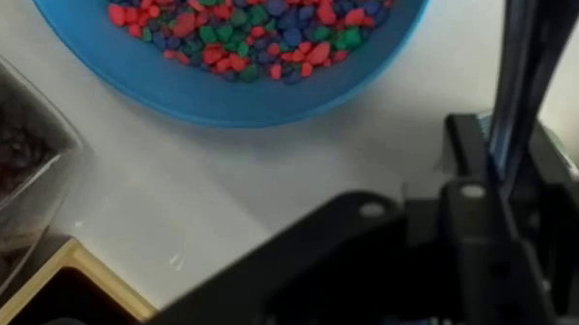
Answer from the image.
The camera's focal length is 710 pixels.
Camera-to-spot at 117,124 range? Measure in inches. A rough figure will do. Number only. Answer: 15
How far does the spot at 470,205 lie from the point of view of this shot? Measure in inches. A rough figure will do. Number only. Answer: 5
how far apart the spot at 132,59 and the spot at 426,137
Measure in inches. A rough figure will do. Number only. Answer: 6
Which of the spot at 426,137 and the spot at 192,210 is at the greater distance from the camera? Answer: spot at 192,210
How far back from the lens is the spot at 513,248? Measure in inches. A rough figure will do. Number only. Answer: 4
